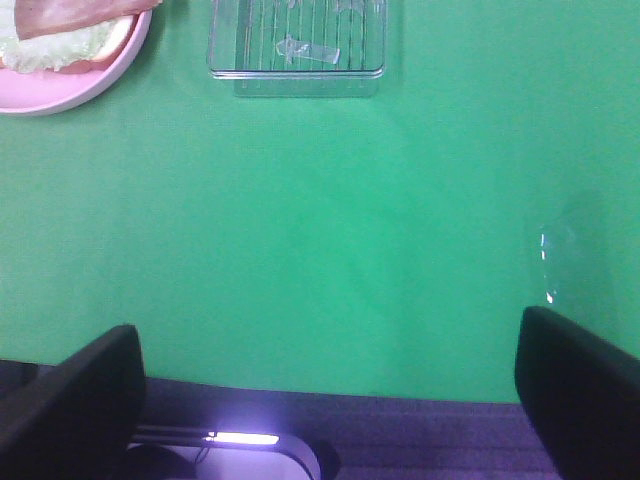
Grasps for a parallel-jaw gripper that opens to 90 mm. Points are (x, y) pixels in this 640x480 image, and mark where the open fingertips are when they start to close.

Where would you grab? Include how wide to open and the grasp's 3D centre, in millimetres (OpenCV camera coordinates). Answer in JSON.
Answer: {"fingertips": [[270, 56], [324, 123]], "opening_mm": 70, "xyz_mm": [-18, -103, 388]}

